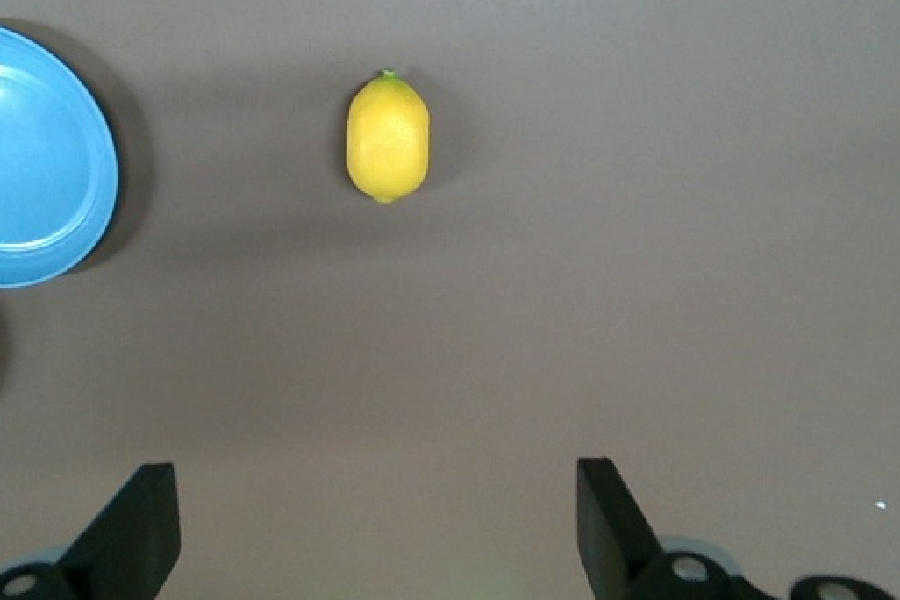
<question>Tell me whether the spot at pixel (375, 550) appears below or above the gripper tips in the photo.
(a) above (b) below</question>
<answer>(b) below</answer>
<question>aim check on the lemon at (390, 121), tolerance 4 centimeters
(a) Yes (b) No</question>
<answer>(b) No</answer>
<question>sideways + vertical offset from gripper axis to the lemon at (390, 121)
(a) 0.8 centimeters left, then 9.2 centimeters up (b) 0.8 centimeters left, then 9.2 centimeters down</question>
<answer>(a) 0.8 centimeters left, then 9.2 centimeters up</answer>
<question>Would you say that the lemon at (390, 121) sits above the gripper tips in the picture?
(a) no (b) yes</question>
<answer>(b) yes</answer>
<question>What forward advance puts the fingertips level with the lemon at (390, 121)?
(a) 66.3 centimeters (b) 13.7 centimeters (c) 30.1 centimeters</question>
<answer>(c) 30.1 centimeters</answer>
